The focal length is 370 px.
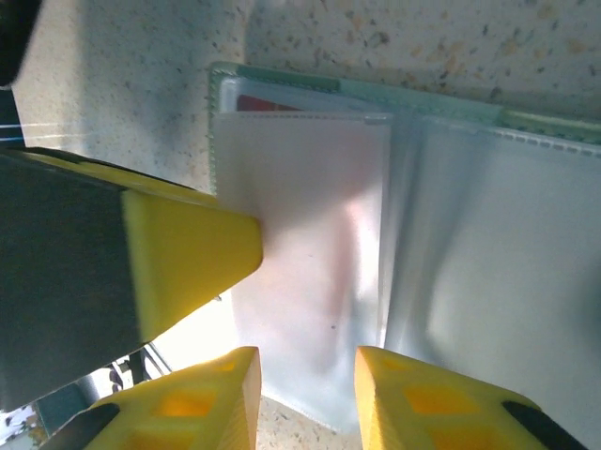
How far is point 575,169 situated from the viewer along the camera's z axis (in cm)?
6.4

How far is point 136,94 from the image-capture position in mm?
200

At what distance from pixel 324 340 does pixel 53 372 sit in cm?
7.2

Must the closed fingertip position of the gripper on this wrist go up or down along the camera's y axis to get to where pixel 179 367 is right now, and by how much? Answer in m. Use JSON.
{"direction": "down", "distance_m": 0.064}

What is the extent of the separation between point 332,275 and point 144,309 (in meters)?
0.05

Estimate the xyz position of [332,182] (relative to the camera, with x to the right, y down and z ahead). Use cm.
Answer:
(0.8, -1.2, 9.8)

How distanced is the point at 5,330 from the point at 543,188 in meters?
0.11

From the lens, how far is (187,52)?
0.15m

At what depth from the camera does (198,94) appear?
0.512 feet

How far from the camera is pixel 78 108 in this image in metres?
0.28

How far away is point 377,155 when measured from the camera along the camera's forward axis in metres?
0.09

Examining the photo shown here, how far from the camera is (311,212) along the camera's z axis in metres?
0.10

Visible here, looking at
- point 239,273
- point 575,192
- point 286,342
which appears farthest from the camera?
point 286,342

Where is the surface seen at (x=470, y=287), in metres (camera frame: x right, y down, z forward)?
(0.037, 0.013, 0.081)

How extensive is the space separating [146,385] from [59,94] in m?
0.34

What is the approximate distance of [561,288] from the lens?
0.225ft

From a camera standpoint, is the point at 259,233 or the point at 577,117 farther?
the point at 259,233

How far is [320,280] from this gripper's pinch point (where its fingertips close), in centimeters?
2.5

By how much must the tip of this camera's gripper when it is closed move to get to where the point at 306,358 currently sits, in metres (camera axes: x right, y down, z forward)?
(0.000, 0.009, 0.030)

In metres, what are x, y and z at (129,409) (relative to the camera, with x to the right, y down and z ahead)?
(-0.029, 0.031, 0.062)

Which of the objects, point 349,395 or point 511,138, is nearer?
point 511,138

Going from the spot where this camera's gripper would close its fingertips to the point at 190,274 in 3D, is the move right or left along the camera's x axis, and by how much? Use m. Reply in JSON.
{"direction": "left", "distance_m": 0.028}

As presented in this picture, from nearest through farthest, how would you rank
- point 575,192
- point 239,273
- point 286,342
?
point 575,192
point 239,273
point 286,342

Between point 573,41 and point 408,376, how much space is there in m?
0.07

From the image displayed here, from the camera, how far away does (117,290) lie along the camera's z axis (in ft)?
0.27

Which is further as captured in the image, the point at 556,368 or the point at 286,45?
the point at 286,45

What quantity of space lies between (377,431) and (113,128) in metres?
0.24
